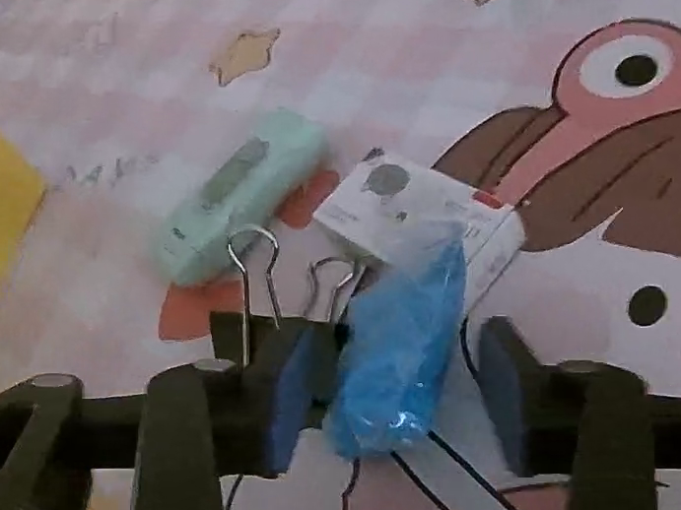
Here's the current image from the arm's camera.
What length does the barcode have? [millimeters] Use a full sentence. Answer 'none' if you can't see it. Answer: none
How long is the crumpled blue plastic wrapper in reality? [millimeters] Use a full sentence. Answer 'none' if you can't see it. Answer: Along its longest axis, the crumpled blue plastic wrapper measures 49 millimeters.
